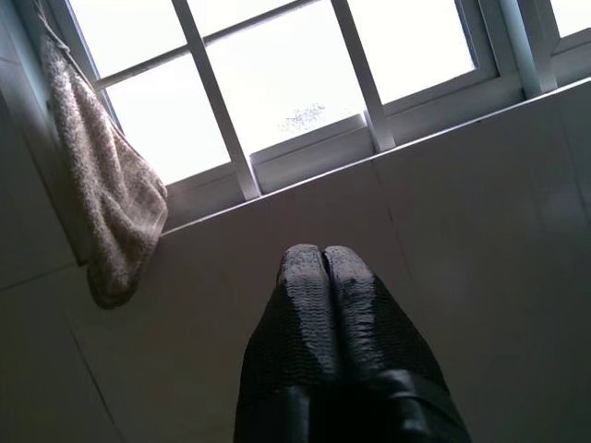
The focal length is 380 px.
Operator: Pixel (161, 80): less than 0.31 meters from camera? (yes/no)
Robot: No.
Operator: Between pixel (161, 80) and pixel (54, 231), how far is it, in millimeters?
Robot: 218 millimeters.
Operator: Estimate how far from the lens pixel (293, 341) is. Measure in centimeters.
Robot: 6.2 centimeters.
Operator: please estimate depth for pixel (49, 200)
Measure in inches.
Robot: 15.3 inches.
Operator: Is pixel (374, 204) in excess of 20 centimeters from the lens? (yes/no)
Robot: Yes.
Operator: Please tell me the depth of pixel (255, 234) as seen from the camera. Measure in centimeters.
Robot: 39.1 centimeters.
